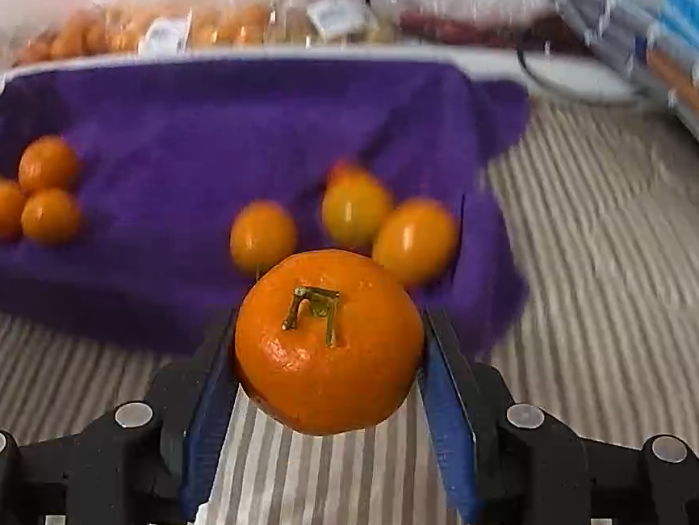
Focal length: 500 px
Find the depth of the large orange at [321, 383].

The large orange at [321, 383] sits about 0.091 meters away.

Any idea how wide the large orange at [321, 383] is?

About 0.039 meters across.

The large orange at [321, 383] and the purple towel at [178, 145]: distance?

My estimate is 0.258 meters.

